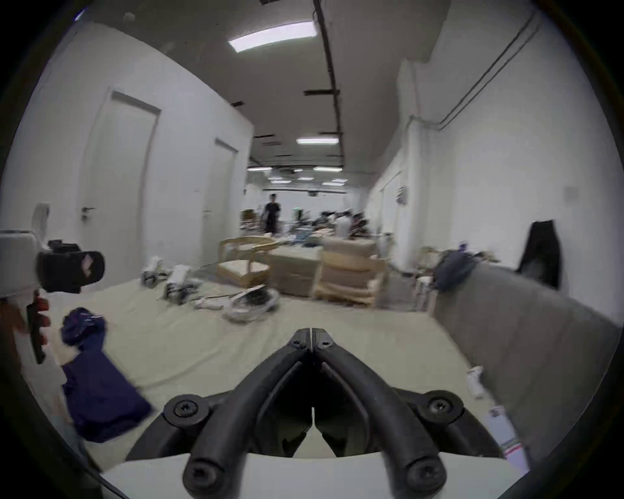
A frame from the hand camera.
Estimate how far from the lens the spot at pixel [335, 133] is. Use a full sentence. The range from the camera to the spot at pixel [335, 133] is 751 cm.
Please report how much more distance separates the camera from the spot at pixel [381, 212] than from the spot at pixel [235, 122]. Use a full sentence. The spot at pixel [381, 212] is farther from the camera than the spot at pixel [235, 122] by 336 cm.
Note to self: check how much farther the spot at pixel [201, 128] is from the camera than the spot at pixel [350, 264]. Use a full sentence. How much farther the spot at pixel [201, 128] is than the spot at pixel [350, 264] from the camera: 86 cm.
